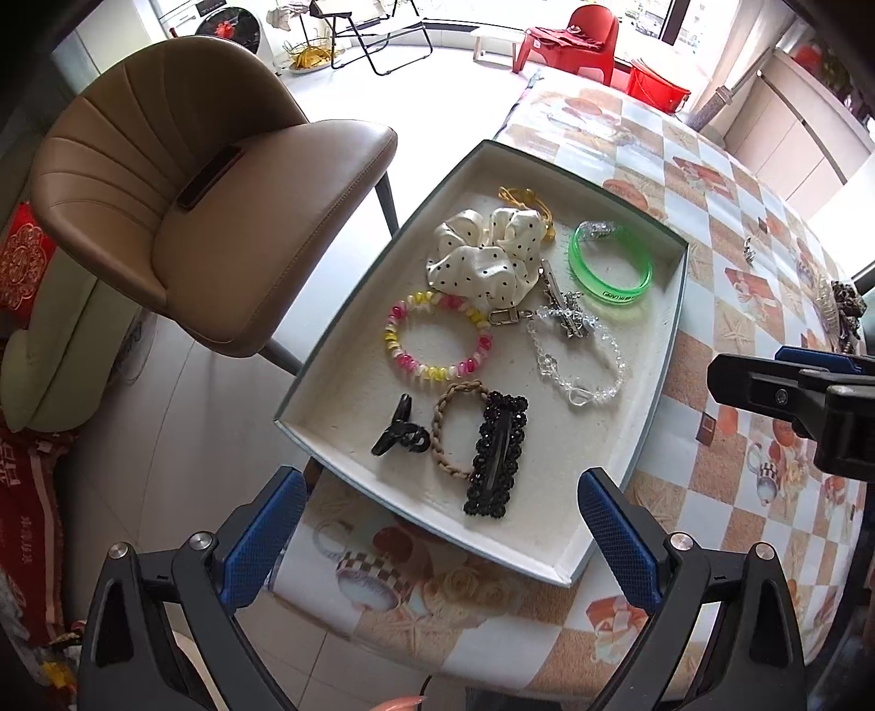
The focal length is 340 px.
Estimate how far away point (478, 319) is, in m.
0.23
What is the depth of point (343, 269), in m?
0.90
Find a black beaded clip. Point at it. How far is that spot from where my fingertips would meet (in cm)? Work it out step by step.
Where the fingertips would meet: pixel (440, 461), depth ≈ 13.1 cm
Black beaded clip: pixel (502, 430), depth ≈ 20.7 cm
Forward = object depth − fingertip depth = 20.7 − 13.1 = 7.6 cm
Right of the fingertips ≈ 3.9 cm
Down from the fingertips ≈ 0.1 cm
Straight-line distance = √(forward² + right² + down²) = √(7.6² + 3.9² + 0.1²) = 8.5 cm
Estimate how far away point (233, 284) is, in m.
0.40
